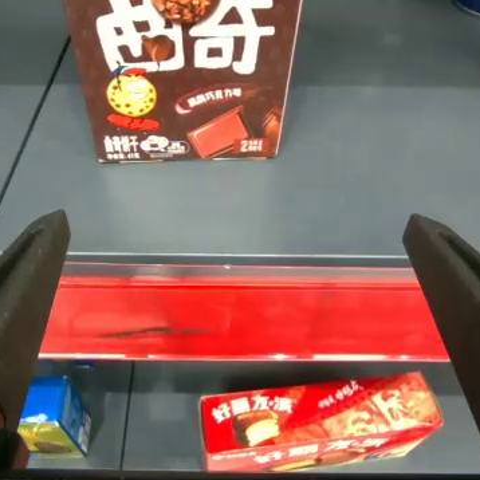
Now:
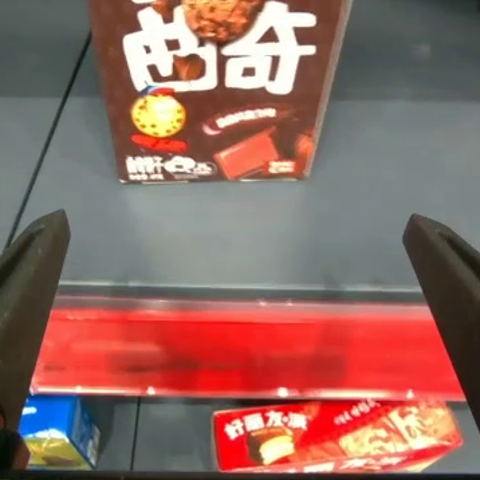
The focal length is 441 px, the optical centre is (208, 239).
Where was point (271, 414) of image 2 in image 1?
[257, 399]
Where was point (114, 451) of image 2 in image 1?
[105, 438]
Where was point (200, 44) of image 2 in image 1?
[167, 26]
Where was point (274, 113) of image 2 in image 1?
[240, 92]
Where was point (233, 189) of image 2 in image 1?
[206, 167]
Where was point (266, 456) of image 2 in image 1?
[251, 438]
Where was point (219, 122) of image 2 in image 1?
[189, 102]
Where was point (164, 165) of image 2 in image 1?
[139, 144]
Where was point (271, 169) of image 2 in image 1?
[242, 148]
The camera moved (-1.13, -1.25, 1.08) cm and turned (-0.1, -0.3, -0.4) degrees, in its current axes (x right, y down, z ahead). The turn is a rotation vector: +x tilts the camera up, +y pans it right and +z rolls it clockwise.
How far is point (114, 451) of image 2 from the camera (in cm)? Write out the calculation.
In image 1: (105, 438)
Lens distortion: small
Without the rotation = (105, 438) rotated by (0.1, 0.3, 0.4) degrees = (106, 436)
Shift in y = 436 - 451 = -15 px
Pixels from centre = 436 - 239 = 197 px
Depth = (focal length * move down - pixels from centre * move ahead) / shift = (441 * (-1.25) - 197 * 1.08) / (-15) = (-551.25 - 212.76) / (-15) = -764.01 / (-15) = 50.9 cm
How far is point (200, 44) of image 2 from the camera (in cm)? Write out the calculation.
In image 1: (167, 26)
Lens distortion: small
Without the rotation = (167, 26) rotated by (0.1, 0.3, 0.4) degrees = (171, 25)
Shift in x = 171 - 200 = -29 px
Pixels from centre = 171 - 208 = -37 px
Depth = (focal length * move right - pixels from centre * move ahead) / shift = (441 * (-1.13) - (-37) * 1.08) / (-29) = (-498.33 - (-39.96)) / (-29) = -458.37 / (-29) = 15.8 cm
